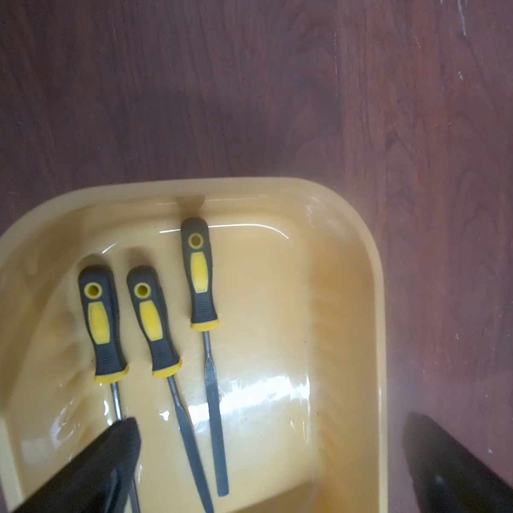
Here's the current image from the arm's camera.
(1) Please estimate how far the storage box @ [376, 310] lies ahead of the gripper tips along its pointing axis. Use m. Use a full sentence.
Solution: The gripper's remaining advance to be level with the storage box @ [376, 310] is 0.055 m.
(2) From the hand camera, give the storage box @ [376, 310]'s vertical offset from the gripper centerline. Use m. Use a full sentence.
Solution: In the gripper's own frame, the storage box @ [376, 310]'s up/down displacement from the approach line is 0.005 m up.
(3) Which way must you shift to be aligned with the storage box @ [376, 310]: left or right? Use a full sentence.
Solution: For alignment with the storage box @ [376, 310], the direction of travel is right.
